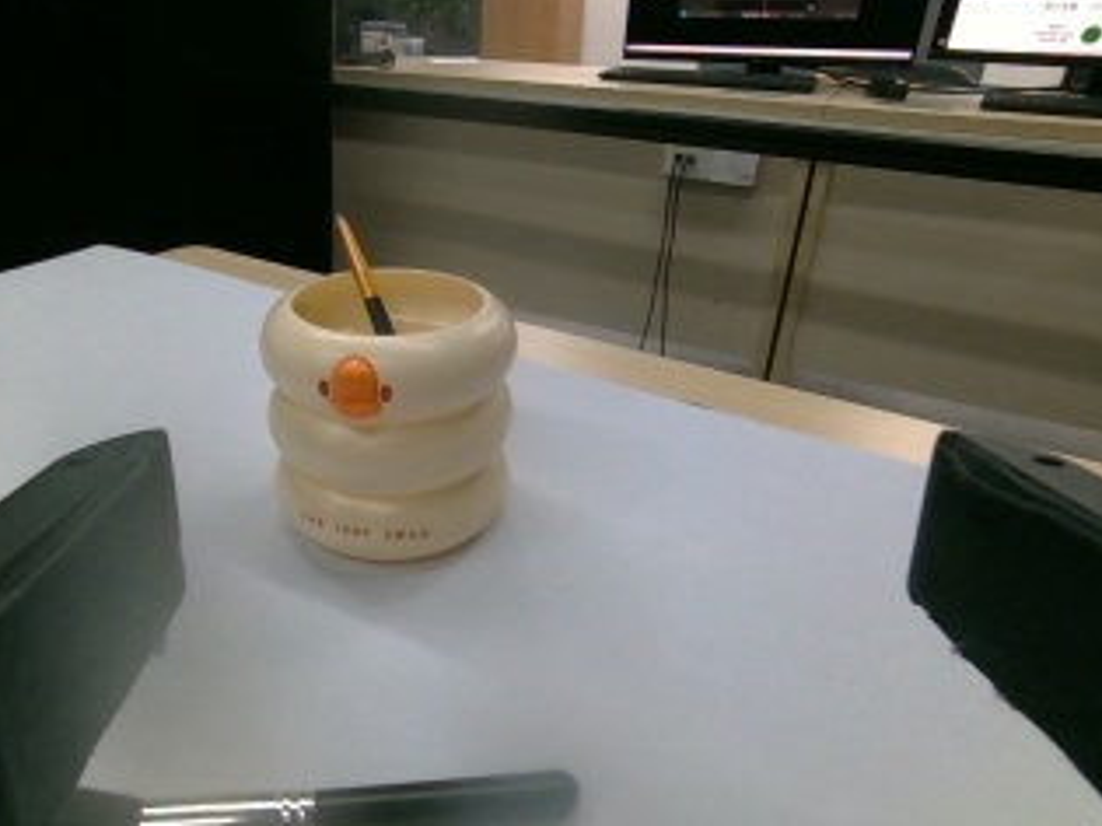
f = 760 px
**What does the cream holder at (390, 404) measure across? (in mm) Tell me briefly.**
To fit around the cream holder at (390, 404), the fingers should spread 96mm.

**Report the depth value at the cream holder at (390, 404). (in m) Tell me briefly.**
The z-distance from the camera to the cream holder at (390, 404) is 0.270m.

